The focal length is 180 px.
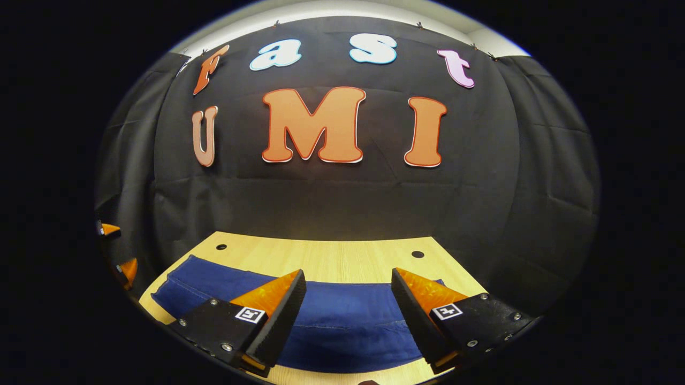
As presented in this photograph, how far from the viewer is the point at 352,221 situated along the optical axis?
643 mm

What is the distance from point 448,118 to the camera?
49.0 centimetres

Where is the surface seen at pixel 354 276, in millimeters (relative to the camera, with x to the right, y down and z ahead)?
(32, 269, 457)

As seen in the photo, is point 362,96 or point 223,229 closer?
point 362,96

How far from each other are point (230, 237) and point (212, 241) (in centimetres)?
9.5

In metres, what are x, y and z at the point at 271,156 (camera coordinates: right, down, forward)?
(-0.248, -0.158, 0.538)

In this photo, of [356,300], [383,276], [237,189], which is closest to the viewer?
[356,300]

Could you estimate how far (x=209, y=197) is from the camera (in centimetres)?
58.2

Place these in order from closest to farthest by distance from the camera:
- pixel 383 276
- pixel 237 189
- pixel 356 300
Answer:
pixel 356 300 → pixel 383 276 → pixel 237 189

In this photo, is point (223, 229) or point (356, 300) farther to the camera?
point (223, 229)

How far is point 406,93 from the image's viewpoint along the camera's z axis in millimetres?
463

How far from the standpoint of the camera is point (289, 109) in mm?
481

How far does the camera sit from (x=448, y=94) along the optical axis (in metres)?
0.454

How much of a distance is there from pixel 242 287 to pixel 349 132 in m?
0.620

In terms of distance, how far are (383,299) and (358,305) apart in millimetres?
67

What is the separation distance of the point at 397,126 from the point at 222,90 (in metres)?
0.689

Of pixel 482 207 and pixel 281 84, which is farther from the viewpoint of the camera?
pixel 482 207

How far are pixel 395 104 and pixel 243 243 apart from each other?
82.3cm

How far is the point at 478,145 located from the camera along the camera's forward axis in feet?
1.695

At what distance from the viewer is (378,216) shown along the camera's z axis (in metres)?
0.635

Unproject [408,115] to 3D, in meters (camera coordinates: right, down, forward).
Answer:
(0.220, -0.312, 0.492)

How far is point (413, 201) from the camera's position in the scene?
611mm

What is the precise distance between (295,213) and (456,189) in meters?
0.651
